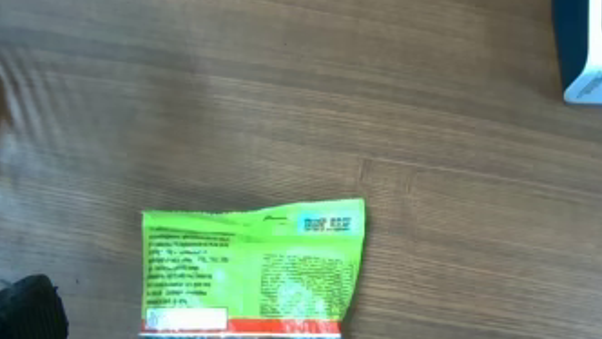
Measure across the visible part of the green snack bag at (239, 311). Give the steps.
Real span ≈ 12.1 cm
Opposite edges: (142, 311), (345, 311)
Span in the image = 345 - 142 = 203 px
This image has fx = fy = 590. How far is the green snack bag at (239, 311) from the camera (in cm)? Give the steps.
Depth = focal length * real span / span in the image = 590 * 12.1 / 203 = 35.2 cm
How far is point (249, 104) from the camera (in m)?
0.426
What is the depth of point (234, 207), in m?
0.399
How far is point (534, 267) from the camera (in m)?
0.425
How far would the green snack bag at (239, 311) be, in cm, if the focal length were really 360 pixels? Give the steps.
Depth = focal length * real span / span in the image = 360 * 12.1 / 203 = 21.5 cm
